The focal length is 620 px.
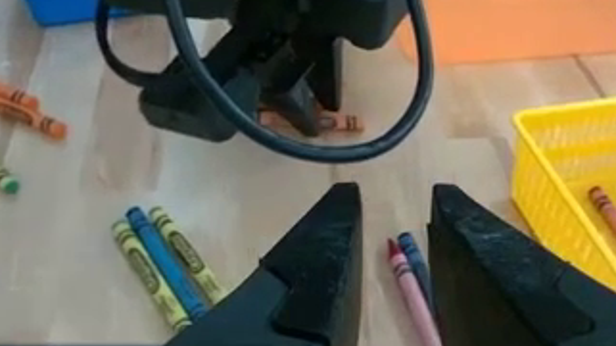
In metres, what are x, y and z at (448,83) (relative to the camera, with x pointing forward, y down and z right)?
(0.441, -0.064, 0.101)

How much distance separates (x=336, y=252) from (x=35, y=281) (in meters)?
0.274

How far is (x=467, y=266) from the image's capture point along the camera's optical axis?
0.083m

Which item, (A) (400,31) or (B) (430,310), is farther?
(A) (400,31)

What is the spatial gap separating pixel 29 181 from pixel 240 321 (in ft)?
1.074

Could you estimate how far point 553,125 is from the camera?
1.130ft

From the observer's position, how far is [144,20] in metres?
0.467

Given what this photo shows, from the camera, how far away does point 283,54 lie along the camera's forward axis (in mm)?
315

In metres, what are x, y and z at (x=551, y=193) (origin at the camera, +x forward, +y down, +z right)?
(0.313, 0.010, 0.124)

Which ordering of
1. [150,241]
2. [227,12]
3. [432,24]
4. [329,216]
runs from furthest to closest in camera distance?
[432,24] → [150,241] → [227,12] → [329,216]

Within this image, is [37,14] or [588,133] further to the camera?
[37,14]

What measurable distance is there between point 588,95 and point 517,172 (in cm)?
13.8

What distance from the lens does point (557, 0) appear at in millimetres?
423

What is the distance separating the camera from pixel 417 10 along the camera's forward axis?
0.811 ft

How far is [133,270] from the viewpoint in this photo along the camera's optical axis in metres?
0.322

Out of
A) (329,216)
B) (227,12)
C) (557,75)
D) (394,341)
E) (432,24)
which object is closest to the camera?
(329,216)

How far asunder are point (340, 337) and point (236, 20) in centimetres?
26.2

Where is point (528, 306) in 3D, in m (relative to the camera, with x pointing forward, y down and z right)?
(0.067, 0.014, 0.024)

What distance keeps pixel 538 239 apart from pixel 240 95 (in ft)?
0.604

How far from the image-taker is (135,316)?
0.306 m

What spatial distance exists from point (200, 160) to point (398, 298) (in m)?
0.141

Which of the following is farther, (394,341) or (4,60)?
(4,60)

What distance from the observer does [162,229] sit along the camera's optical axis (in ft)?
1.092
